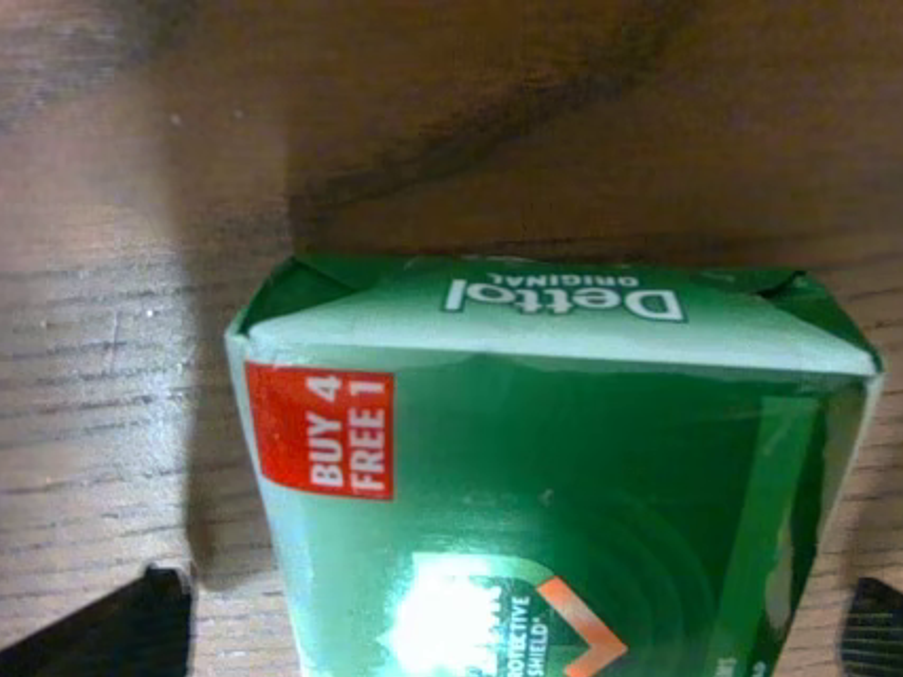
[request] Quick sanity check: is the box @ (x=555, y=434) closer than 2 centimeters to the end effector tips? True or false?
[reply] false
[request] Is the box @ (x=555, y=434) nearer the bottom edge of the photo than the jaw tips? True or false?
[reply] false
